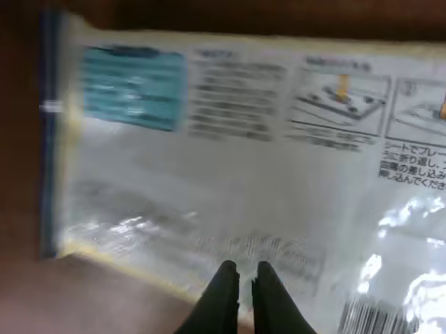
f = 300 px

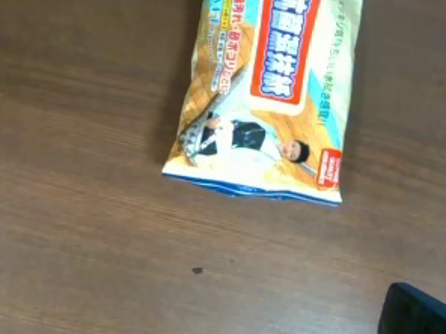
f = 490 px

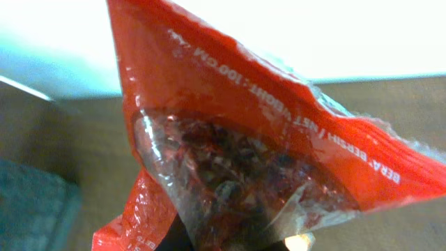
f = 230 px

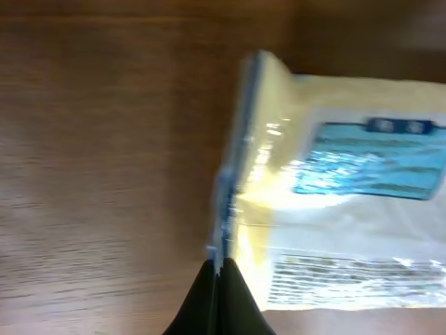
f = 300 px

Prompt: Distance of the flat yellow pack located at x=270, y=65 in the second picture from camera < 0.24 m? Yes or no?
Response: No

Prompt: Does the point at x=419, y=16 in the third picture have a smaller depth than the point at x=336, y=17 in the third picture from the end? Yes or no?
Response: Yes

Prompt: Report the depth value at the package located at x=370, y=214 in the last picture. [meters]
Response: 0.124 m

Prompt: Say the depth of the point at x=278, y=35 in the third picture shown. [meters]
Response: 0.295 m

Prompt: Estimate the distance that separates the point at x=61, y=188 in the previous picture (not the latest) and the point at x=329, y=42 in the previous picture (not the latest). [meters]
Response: 0.556 m

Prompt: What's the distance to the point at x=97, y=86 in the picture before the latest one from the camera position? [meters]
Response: 0.599 m

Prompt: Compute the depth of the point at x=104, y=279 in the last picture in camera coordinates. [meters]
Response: 0.173 m

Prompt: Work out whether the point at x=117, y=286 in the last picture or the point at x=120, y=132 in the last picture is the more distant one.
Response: The point at x=117, y=286 in the last picture

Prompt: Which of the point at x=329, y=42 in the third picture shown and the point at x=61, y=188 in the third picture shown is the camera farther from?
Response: The point at x=61, y=188 in the third picture shown

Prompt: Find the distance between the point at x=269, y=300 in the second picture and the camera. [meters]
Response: 0.403 m

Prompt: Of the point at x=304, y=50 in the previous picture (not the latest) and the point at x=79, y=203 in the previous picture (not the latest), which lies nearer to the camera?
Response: The point at x=304, y=50 in the previous picture (not the latest)

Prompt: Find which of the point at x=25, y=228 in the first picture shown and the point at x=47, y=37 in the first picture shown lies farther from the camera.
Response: The point at x=25, y=228 in the first picture shown

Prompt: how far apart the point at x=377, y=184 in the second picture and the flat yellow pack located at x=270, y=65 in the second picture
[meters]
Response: 0.136 m

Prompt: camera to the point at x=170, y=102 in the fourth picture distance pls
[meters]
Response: 0.116 m

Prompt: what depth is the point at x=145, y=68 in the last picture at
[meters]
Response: 0.108 m

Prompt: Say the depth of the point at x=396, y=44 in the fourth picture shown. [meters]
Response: 0.112 m

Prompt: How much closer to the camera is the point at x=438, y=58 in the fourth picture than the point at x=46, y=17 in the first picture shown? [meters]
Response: 0.079 m

